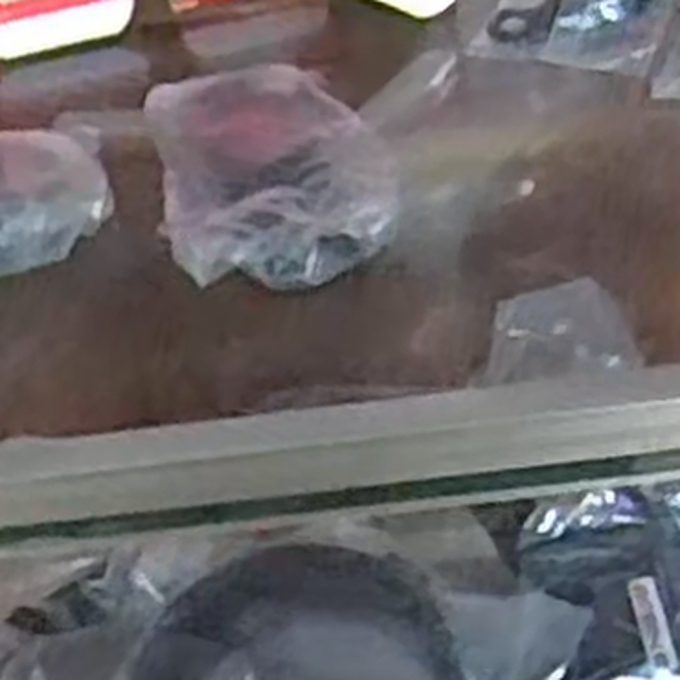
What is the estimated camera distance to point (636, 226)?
0.862 metres

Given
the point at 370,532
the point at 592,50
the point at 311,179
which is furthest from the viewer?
the point at 370,532

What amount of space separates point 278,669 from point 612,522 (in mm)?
175

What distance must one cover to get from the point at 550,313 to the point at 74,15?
1.124ft

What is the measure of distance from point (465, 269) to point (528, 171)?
71 millimetres

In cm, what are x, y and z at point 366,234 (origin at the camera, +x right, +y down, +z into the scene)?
(0.7, -2.7, 37.6)

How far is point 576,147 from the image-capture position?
870 mm

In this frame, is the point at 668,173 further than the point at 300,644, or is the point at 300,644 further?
the point at 668,173

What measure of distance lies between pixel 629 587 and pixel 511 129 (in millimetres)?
344

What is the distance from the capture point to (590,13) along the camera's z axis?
0.466 meters

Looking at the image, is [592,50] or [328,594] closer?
[592,50]

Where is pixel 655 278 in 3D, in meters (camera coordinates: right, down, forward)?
(0.189, -0.037, 0.859)

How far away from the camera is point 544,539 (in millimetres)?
664

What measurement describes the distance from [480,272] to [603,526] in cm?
27.9

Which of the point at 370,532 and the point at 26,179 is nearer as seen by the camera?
the point at 26,179

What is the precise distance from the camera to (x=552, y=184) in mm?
877

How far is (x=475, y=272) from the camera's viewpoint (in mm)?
901

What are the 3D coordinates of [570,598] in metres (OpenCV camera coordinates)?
(0.105, 0.118, 0.646)

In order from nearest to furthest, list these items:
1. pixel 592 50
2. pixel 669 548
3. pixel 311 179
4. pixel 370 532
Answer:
pixel 311 179 < pixel 592 50 < pixel 669 548 < pixel 370 532

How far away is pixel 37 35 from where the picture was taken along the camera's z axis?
19.74 inches

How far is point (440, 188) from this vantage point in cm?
89.7

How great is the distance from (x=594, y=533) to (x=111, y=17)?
1.035 feet

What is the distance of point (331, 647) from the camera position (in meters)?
0.680
